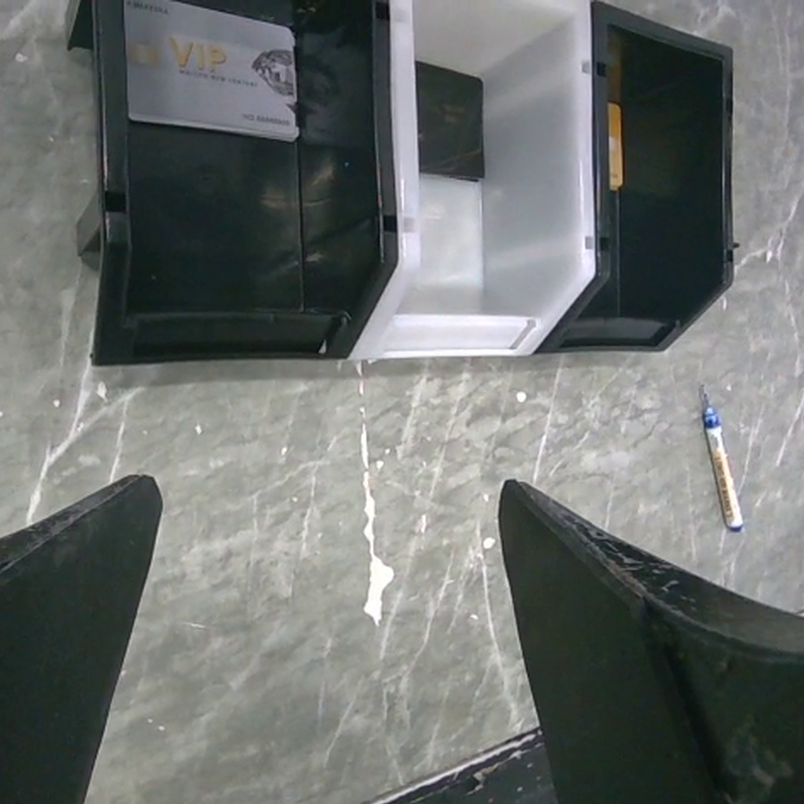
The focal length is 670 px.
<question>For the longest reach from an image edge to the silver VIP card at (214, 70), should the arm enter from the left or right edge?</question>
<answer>Right</answer>
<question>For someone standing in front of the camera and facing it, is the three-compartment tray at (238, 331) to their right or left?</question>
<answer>Right</answer>
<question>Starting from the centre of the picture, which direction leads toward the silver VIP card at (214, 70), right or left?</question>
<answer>Left</answer>
